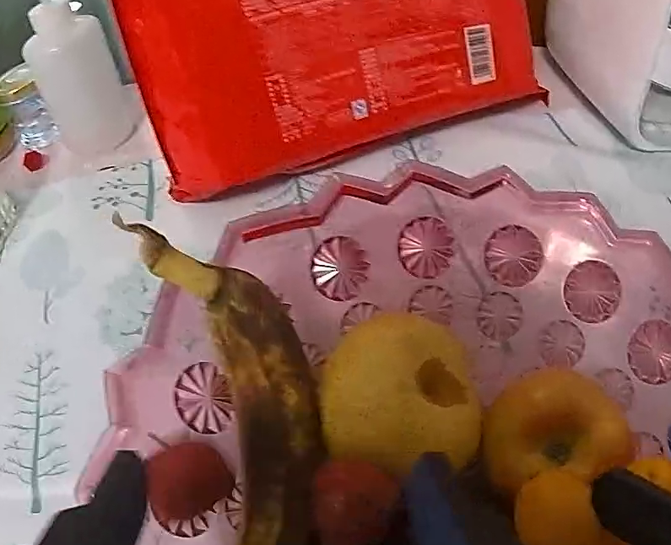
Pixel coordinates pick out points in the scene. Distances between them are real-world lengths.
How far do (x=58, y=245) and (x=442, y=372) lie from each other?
0.874ft

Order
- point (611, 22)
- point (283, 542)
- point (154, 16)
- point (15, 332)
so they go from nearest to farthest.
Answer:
1. point (283, 542)
2. point (154, 16)
3. point (15, 332)
4. point (611, 22)

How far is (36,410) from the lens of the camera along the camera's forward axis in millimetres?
241

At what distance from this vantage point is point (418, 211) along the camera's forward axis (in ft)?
0.801

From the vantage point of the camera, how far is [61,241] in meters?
0.319

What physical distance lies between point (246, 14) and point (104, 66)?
0.145 m

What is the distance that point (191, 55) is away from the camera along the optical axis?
264 millimetres

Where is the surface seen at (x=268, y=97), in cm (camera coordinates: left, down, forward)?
(3.7, -10.3, 28.9)

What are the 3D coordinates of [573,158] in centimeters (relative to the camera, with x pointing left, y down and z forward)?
(-18.0, -8.9, 35.7)

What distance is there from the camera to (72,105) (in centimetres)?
33.9

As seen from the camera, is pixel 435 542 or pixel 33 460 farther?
pixel 33 460

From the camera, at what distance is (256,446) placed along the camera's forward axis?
0.595 ft

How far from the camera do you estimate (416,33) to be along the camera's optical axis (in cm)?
30.5

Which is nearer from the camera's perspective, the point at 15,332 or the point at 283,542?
the point at 283,542

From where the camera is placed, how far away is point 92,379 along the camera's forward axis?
0.833ft

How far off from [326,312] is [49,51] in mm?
271

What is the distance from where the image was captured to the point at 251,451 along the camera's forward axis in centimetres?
18.2

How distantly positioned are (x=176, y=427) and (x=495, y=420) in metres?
0.123

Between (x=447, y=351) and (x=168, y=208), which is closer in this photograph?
(x=447, y=351)

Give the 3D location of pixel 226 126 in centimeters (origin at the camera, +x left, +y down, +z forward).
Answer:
(6.1, -8.6, 29.0)

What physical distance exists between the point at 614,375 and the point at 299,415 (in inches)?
5.98

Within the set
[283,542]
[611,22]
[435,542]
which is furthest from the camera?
[611,22]

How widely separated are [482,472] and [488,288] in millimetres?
95
